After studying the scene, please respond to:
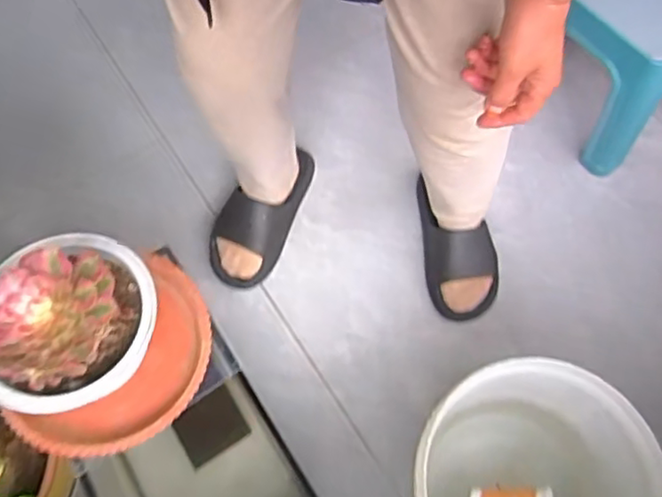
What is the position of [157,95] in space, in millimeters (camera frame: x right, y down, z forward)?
(-335, -298, 1242)

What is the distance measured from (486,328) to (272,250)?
0.367 meters

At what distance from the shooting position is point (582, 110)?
115.0 centimetres

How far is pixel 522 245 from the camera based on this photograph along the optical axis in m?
1.069

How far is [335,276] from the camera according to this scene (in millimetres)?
1067

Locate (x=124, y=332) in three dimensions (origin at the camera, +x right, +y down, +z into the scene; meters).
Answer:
(-0.216, 0.086, 0.704)

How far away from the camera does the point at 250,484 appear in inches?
36.01

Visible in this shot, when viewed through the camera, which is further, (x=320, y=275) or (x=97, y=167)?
(x=97, y=167)

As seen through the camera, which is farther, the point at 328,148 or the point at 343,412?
the point at 328,148

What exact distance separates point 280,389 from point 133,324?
1.113ft

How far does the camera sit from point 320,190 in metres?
1.132

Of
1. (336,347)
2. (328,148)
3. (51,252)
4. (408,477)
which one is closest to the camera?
(51,252)

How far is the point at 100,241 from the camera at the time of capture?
73.4 cm

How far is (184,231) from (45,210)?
26.8 centimetres

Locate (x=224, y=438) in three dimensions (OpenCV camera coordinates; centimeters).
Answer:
(-14.4, 25.6, 92.3)

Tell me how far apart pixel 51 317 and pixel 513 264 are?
0.691 meters

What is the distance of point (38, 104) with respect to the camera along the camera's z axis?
48.10 inches

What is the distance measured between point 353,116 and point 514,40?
699 mm

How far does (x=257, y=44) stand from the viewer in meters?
0.655

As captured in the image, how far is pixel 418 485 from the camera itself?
69.6 cm

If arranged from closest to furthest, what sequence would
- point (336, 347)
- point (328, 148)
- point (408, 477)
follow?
point (408, 477)
point (336, 347)
point (328, 148)

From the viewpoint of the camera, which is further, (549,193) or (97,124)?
(97,124)

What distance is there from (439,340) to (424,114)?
0.425 m
